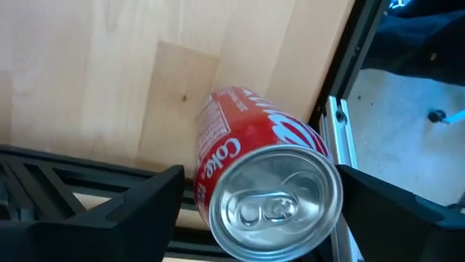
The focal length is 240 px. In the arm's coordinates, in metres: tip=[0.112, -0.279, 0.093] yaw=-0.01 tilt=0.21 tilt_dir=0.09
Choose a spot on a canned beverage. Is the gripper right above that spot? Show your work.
Canned beverage: pixel (269, 186)
Going straight down, the gripper lands at: (256, 174)
Gap right in the image ≈ -0.002 m
Gap up in the image ≈ 0.006 m, after correcting for the viewing angle (in raw pixels, the point is below the landing spot)
Image right, in the arm's axes = (cos(yaw), sin(yaw)) = (cos(-0.01), sin(-0.01)) = (1.000, -0.010)
Image up, in the arm's axes = (-sin(yaw), cos(yaw)) = (0.010, 1.000)
Move = gap right * image right + gap up * image up = -0.002 * (1.000, -0.010) + 0.006 * (0.010, 1.000) = (-0.002, 0.006) m
Target = tip + move = (0.112, -0.279) + (-0.002, 0.006) = (0.110, -0.273) m
Distance to move = sqrt((-0.002)^2 + 0.006^2) = 0.006 m
Lined up (within 0.02 m)? 0.006 < 0.02, so yes
